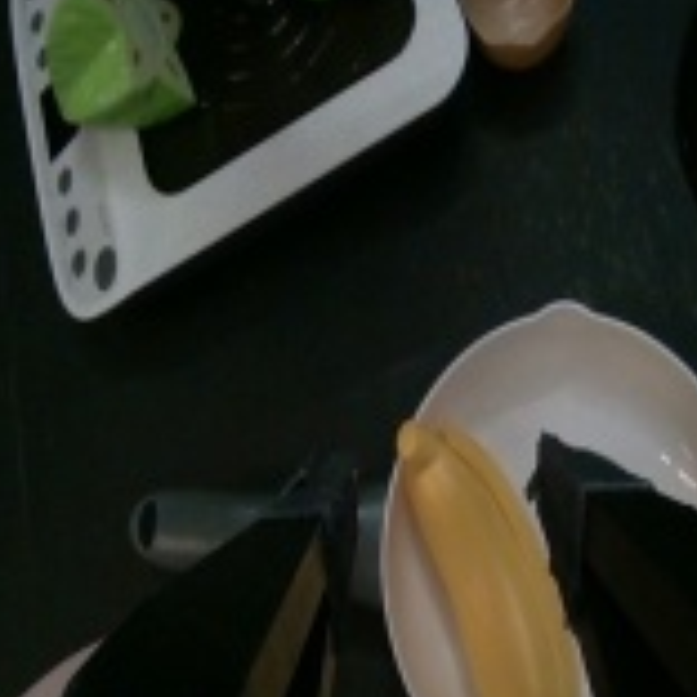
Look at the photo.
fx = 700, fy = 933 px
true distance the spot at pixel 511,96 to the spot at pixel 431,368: 93 millimetres
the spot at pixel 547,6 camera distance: 270 millimetres
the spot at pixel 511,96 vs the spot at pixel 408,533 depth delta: 54 millimetres
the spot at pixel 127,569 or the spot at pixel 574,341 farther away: The spot at pixel 127,569
